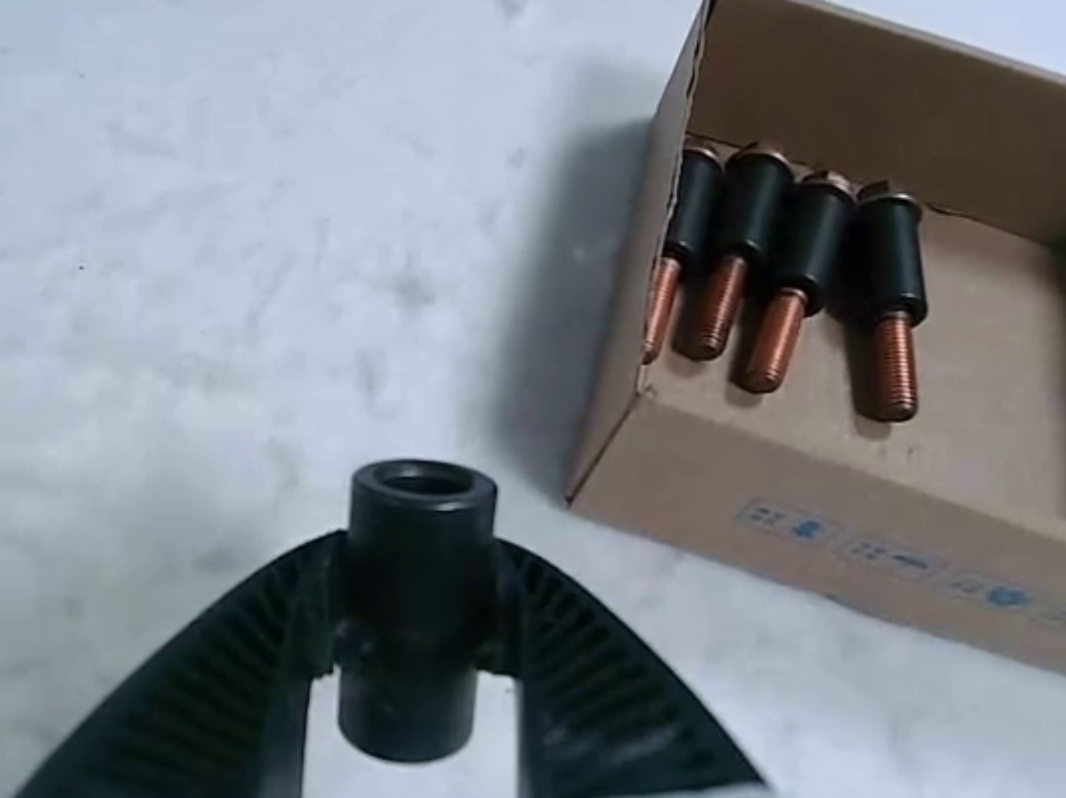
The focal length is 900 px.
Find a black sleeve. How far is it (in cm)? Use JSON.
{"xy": [420, 599], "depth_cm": 12.3}
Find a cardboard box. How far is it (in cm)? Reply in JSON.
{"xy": [845, 499], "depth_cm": 17.7}
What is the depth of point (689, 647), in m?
0.200
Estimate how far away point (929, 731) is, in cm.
19.8
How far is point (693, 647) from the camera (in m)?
0.200
